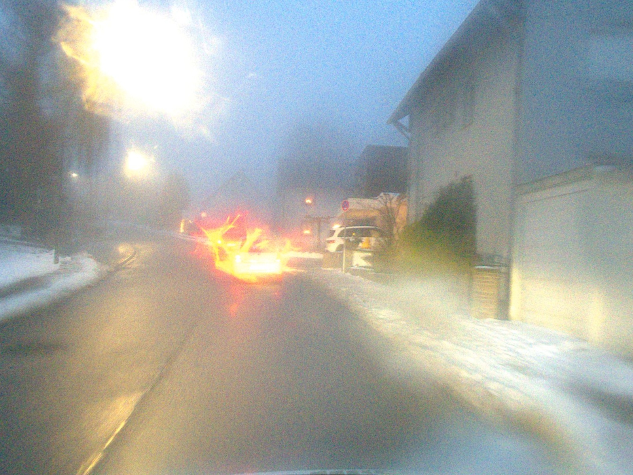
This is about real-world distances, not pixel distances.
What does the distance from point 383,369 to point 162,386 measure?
2530mm

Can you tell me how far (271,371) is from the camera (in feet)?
24.1

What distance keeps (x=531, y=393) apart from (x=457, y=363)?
1.22m

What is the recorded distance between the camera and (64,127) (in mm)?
30242

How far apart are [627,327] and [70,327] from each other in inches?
319

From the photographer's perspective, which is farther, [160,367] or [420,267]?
[420,267]

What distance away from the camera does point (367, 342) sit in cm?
932

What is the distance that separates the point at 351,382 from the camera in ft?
22.7

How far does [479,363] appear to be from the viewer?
771cm

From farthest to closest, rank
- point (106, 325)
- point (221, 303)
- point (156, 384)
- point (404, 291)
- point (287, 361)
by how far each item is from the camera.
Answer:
point (404, 291) → point (221, 303) → point (106, 325) → point (287, 361) → point (156, 384)

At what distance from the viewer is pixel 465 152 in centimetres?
1870

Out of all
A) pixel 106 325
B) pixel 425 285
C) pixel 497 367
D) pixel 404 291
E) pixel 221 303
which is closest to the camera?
pixel 497 367

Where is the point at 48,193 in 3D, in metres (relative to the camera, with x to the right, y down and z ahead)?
(-12.89, -2.00, 30.91)

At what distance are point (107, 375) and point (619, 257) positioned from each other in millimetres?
6482

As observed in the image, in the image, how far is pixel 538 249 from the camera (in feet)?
35.4

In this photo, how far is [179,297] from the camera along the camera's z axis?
15312mm

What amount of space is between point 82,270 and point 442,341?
14.5 meters

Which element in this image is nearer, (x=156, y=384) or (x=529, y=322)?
(x=156, y=384)

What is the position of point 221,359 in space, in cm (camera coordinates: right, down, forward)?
(-118, 144, 794)

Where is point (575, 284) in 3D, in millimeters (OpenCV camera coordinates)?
(3860, 674, 9470)

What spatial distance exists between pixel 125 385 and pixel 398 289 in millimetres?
11268

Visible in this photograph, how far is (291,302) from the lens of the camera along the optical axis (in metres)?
14.6

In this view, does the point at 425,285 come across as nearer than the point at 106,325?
No
